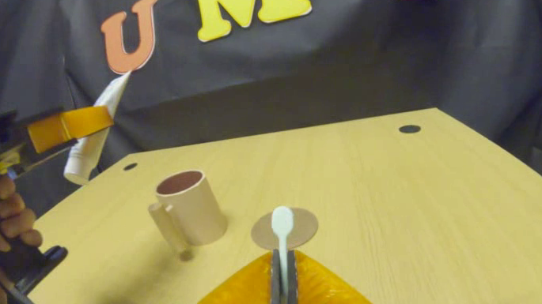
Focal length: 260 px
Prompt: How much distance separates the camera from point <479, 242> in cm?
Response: 19.7 cm

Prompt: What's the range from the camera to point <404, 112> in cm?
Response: 64.1 cm

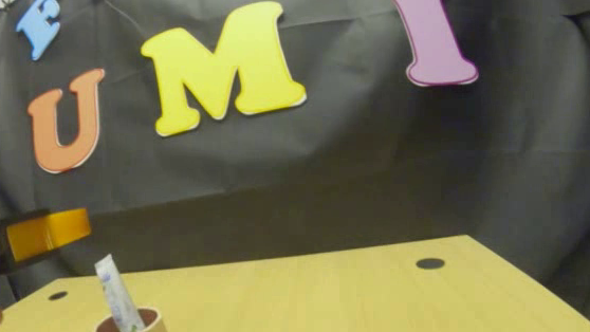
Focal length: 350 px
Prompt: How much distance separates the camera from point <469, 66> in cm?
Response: 64.6 cm

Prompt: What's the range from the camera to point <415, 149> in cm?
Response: 67.9 cm

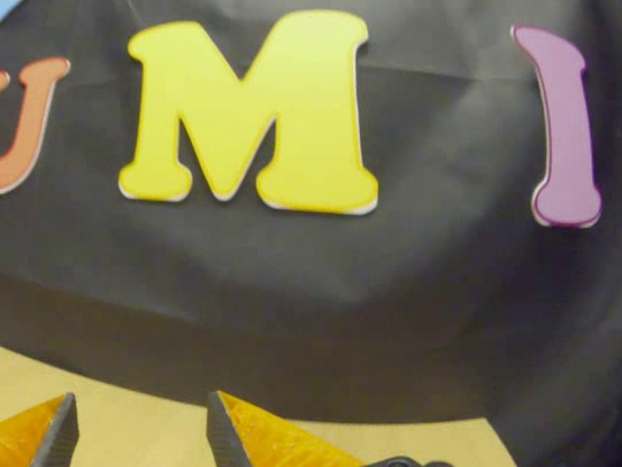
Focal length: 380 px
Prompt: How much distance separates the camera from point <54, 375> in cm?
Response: 45.1 cm

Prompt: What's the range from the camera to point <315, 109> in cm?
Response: 47.0 cm

